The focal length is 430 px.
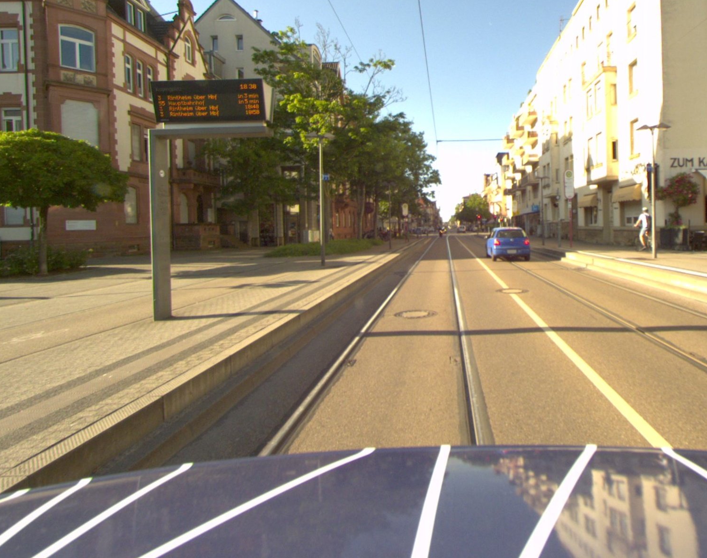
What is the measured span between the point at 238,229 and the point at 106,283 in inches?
988

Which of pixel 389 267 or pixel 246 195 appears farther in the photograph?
pixel 246 195

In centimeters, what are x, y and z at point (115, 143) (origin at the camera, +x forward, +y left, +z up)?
(2678, 1278, 772)

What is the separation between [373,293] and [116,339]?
564 centimetres

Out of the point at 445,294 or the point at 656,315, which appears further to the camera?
the point at 445,294

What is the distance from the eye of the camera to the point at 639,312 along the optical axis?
705 centimetres

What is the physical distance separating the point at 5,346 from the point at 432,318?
6130 mm

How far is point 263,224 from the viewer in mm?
40484

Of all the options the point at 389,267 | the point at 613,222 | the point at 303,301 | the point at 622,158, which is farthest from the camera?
the point at 613,222

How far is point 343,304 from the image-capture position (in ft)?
29.6

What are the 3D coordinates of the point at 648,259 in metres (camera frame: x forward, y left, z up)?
(13.60, -10.54, 0.61)

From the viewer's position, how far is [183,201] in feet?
109

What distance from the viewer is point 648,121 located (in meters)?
19.1

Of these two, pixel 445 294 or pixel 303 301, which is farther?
pixel 445 294

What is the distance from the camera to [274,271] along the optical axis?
16071 mm

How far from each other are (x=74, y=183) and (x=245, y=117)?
12.8m

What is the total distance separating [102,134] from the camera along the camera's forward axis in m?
25.2

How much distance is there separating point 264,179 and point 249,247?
5350 millimetres

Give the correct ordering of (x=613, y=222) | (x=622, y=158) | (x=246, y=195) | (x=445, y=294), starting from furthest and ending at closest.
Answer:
(x=246, y=195) > (x=613, y=222) > (x=622, y=158) > (x=445, y=294)

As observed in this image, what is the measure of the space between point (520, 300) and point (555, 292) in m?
1.43

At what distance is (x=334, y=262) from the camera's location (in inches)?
721

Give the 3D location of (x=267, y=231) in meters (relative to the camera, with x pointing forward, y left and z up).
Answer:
(40.23, 7.03, 4.33)

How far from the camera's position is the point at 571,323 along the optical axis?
6.69 metres
